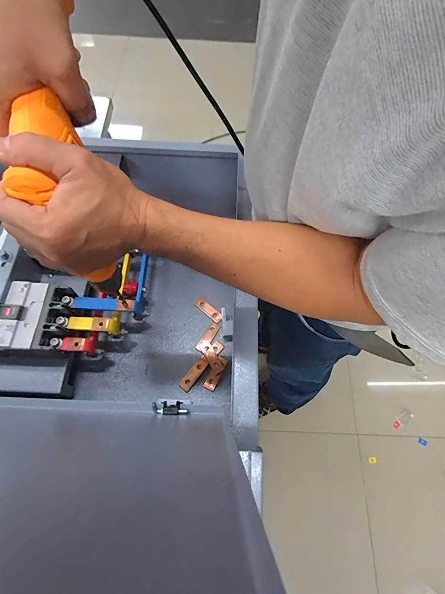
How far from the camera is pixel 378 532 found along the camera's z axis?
1.038 metres

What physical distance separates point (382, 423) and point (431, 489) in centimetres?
24.4

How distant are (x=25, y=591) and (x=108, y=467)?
0.529 feet

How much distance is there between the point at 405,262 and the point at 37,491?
0.567 meters

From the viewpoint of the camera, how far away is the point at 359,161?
0.544 ft

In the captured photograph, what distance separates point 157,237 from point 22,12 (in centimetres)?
16.3

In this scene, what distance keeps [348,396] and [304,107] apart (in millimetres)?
1146

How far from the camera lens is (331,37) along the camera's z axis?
0.609ft

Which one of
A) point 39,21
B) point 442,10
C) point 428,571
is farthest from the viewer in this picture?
point 428,571

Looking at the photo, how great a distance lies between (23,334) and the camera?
1.494 ft

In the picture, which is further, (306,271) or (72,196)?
(306,271)

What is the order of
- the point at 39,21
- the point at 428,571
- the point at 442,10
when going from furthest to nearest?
the point at 428,571 → the point at 39,21 → the point at 442,10

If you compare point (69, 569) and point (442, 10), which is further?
point (69, 569)

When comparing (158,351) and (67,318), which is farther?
(158,351)

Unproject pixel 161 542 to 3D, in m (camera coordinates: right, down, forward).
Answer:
(-0.087, 0.347, 0.445)

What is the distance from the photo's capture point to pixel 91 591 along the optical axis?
406mm

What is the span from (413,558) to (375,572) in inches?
5.09

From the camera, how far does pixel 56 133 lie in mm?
240

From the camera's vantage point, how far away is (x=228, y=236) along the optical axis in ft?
0.908

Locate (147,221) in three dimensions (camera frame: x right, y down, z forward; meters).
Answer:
(-0.065, -0.065, 0.270)

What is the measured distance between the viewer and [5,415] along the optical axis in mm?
480

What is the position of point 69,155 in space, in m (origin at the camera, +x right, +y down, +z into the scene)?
(-0.110, -0.102, 0.227)

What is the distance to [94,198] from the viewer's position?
23.9cm
